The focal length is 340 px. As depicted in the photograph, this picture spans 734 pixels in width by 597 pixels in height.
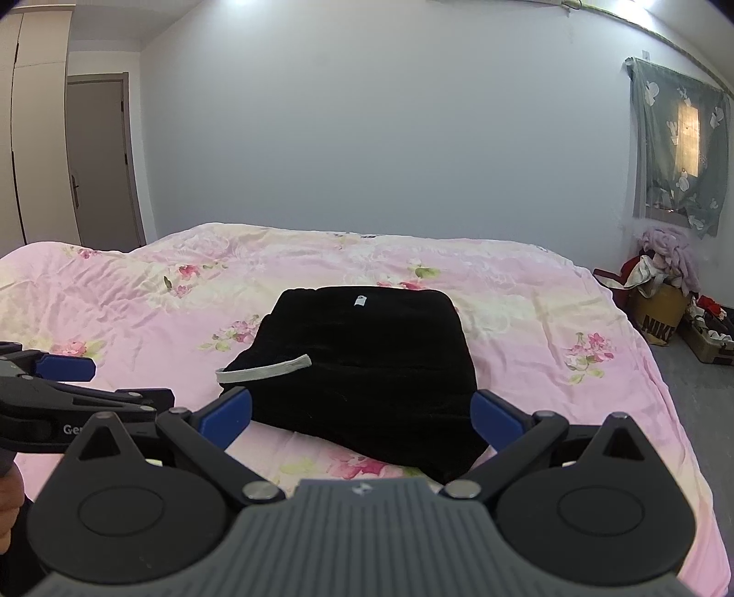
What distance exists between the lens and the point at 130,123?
218.9 centimetres

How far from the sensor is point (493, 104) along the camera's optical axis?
159.9cm

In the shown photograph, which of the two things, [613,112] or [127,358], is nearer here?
[127,358]

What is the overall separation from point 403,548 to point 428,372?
36.0cm

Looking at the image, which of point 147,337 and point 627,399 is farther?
point 147,337

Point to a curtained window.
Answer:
(679, 143)

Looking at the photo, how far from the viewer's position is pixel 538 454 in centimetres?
6.7

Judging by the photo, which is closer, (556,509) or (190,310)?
(556,509)

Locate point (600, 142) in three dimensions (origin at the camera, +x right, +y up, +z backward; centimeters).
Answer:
(138.9, 100.6, -148.3)

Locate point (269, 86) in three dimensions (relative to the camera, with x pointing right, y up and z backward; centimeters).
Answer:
(-64.2, 152.9, -189.1)

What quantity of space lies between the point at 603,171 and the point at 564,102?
47.0 centimetres

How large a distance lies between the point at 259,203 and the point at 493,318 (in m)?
2.134

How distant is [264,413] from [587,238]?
2114 mm

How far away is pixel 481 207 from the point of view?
1.881m

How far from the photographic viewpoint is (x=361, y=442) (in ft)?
1.157

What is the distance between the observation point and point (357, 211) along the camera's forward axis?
83.47 inches

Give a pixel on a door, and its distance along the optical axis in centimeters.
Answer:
(99, 161), 207.1 centimeters

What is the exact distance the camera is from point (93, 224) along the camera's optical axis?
2205 millimetres

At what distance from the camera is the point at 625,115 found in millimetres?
1342
